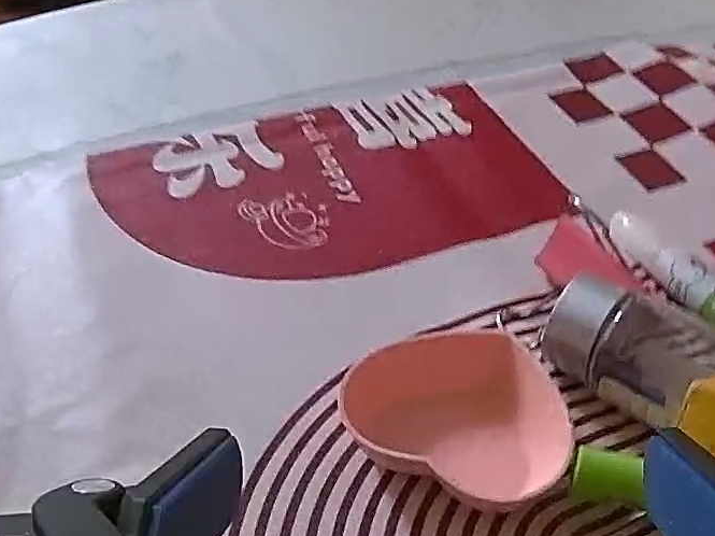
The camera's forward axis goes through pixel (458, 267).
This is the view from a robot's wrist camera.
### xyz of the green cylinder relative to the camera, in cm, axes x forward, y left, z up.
[23.3, -4.9, -6.8]

